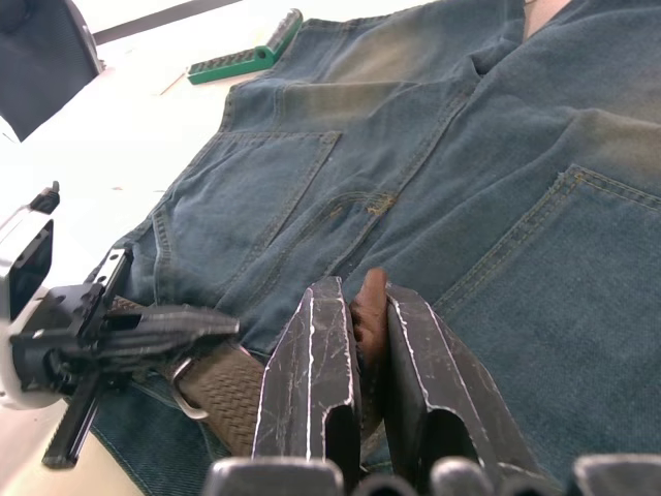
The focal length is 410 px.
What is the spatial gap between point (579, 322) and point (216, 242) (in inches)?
9.42

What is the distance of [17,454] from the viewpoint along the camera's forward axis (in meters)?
0.239

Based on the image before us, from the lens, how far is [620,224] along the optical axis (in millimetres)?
199

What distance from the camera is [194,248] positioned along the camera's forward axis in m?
0.311

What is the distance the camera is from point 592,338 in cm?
17.4

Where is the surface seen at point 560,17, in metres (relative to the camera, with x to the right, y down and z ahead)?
(0.189, -0.191, 0.330)

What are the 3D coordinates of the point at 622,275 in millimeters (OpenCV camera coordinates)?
(134, 13, 185)

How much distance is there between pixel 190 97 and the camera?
0.516 metres

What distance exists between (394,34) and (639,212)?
30.1 centimetres

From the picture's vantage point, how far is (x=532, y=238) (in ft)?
0.697

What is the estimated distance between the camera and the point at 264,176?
1.125ft

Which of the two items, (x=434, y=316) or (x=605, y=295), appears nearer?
(x=434, y=316)

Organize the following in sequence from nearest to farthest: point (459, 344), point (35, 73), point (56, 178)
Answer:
point (459, 344), point (56, 178), point (35, 73)

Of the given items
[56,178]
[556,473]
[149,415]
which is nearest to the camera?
[556,473]

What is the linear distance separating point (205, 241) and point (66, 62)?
849 millimetres

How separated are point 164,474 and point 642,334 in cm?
22.6

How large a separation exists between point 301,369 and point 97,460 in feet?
0.722

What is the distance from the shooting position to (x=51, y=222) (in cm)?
19.9

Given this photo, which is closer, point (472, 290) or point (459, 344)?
point (459, 344)

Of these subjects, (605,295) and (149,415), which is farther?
(149,415)

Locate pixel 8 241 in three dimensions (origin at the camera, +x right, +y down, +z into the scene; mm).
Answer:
(-150, -3, 185)

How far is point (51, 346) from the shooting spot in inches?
7.50

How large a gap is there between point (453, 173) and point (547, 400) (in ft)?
0.475
